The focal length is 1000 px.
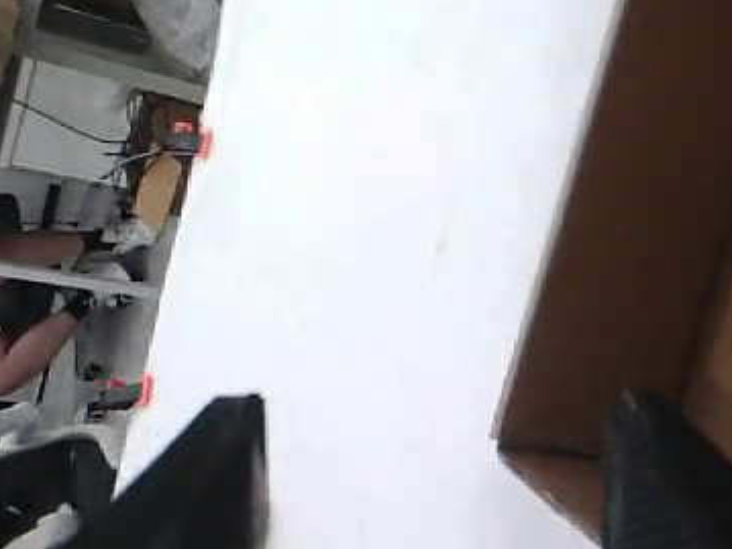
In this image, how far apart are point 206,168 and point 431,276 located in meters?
0.293

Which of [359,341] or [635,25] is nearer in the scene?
[635,25]

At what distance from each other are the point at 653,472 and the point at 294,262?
1.293 ft

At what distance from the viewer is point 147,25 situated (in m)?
1.959

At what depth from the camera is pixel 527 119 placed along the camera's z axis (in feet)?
1.070

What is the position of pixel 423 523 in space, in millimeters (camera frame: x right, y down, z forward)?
(20, 84, 348)

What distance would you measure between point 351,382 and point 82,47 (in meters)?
1.608

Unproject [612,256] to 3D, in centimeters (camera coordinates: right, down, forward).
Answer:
(5.7, -0.4, 22.8)

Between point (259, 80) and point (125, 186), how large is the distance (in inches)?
72.71

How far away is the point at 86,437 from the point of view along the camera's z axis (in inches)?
80.60

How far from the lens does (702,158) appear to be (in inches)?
8.93

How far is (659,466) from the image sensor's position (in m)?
0.088

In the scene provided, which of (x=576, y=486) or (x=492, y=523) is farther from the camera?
(x=492, y=523)

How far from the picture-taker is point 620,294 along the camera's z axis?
232 millimetres

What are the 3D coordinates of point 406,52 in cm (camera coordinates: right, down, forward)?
(1.7, -9.3, 41.0)

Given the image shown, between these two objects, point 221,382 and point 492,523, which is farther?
point 221,382

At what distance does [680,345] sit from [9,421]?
192.6cm

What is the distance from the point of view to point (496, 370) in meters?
0.322

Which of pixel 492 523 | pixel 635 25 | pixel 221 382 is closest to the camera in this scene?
pixel 635 25

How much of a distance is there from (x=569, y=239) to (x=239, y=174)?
1.206ft

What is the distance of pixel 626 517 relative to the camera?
3.86 inches

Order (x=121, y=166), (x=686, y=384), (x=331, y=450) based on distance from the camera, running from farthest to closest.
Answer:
(x=121, y=166), (x=331, y=450), (x=686, y=384)

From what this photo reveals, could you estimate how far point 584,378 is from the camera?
23.6 cm
